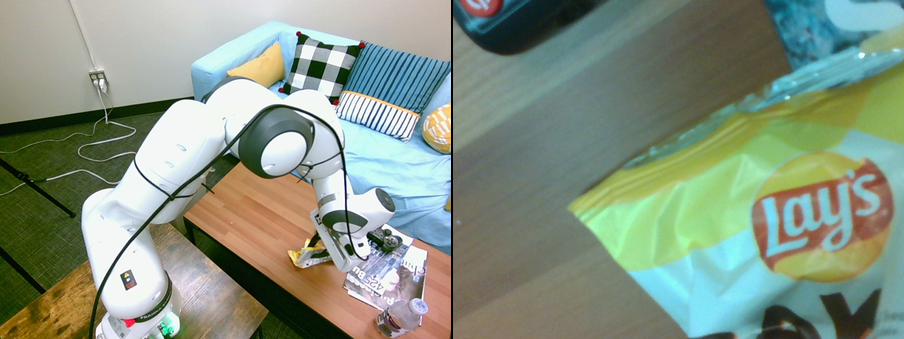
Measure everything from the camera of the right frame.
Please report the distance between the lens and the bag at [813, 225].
Around 12.1 cm.

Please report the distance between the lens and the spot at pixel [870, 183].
Around 11.8 cm.

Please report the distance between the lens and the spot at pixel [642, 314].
Around 17.2 cm.

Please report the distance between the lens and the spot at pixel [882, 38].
Around 13.4 cm.

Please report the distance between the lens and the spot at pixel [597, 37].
Around 14.9 cm.

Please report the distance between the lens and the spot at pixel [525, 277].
Around 17.4 cm.

